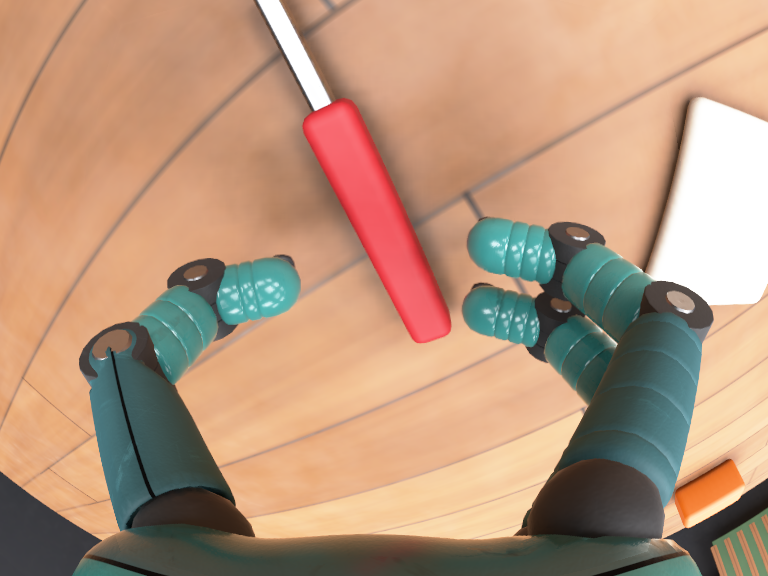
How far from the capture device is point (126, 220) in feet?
0.476

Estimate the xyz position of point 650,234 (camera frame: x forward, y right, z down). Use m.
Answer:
(0.145, 0.119, -0.024)

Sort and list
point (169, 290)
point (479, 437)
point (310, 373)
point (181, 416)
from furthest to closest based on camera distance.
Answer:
point (479, 437) > point (310, 373) > point (169, 290) > point (181, 416)

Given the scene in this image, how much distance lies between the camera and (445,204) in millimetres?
142

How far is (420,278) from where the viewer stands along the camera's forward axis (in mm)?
140

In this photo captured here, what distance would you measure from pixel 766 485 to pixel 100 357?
4.827m

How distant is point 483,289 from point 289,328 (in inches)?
3.87

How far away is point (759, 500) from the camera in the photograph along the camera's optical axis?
6.986 ft

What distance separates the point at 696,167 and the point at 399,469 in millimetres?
244

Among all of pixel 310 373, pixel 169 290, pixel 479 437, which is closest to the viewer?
pixel 169 290

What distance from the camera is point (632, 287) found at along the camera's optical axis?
0.239 feet

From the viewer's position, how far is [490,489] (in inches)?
10.52

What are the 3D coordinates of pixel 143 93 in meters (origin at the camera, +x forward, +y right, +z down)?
(0.115, -0.091, -0.074)

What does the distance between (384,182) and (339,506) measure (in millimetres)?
271

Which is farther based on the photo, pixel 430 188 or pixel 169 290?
pixel 430 188

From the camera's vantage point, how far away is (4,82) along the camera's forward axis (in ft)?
0.332

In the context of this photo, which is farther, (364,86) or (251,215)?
(251,215)

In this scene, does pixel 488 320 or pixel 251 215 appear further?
pixel 251 215

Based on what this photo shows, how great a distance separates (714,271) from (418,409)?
173 mm

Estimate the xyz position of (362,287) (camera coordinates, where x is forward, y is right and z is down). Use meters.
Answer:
(0.163, -0.009, 0.000)

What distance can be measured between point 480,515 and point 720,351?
0.237m

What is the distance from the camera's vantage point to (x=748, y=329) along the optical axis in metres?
0.178

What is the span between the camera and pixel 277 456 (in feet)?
0.792
